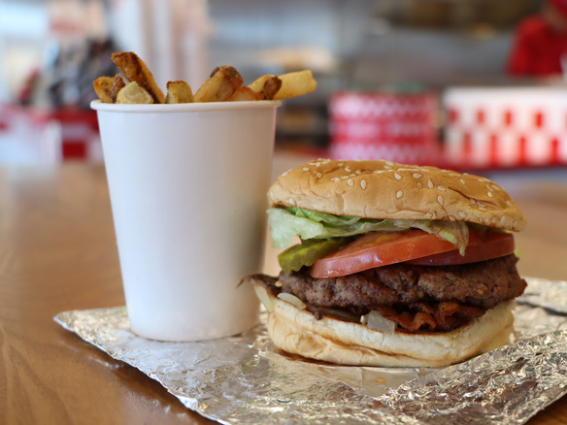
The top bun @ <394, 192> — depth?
0.44 m.
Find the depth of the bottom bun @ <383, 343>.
0.45 m.
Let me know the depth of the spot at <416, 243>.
0.45 m.
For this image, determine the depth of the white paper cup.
0.46 m.
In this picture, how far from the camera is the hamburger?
0.46 m.
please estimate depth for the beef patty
0.46 m.
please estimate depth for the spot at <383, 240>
0.45 m.
